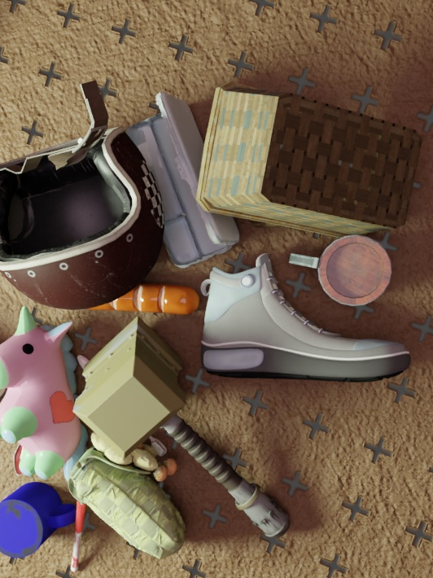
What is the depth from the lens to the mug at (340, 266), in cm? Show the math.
Opposite edges: (289, 262), (391, 263)
Actual size across the view ≈ 12.4 cm
Apparent size = √((391 − 289)² + (263 − 262)²) = 102 px
Focal length ≈ 750 px
Depth = focal length × actual size ÷ apparent size = 750 × 12.4 ÷ 102 = 91.2 cm
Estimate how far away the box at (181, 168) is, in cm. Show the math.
Opposite edges: (158, 92), (222, 254)
Actual size across the view ≈ 22.5 cm
Apparent size = √((222 − 158)² + (254 − 92)²) = 174 px
Depth = focal length × actual size ÷ apparent size = 750 × 22.5 ÷ 174 = 97.0 cm
